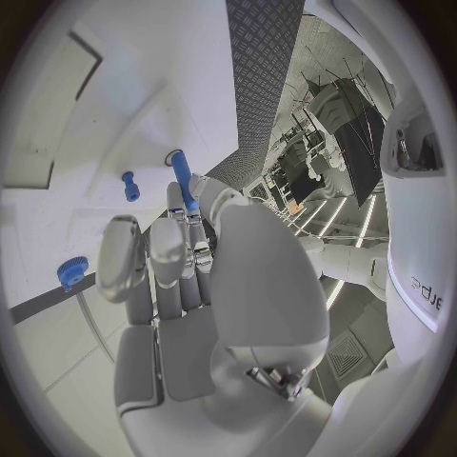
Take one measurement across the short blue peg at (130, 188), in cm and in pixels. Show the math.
Physical span ≈ 2.4 cm
Opposite edges: (128, 171), (133, 201)
Apparent span = √((133 − 128)² + (201 − 171)²) = 30 px
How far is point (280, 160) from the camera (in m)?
2.250
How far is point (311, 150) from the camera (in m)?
1.614
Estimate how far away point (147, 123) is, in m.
0.072
